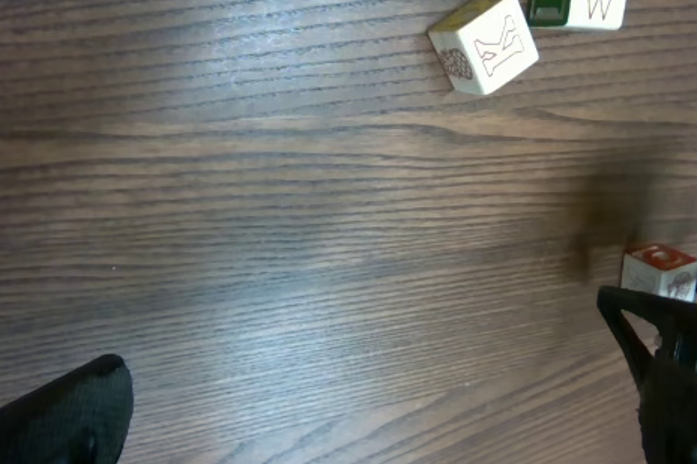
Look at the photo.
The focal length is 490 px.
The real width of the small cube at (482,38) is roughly four centimetres.
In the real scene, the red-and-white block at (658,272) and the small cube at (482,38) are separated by eighteen centimetres, point to point.
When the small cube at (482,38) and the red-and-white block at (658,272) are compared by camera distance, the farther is the red-and-white block.
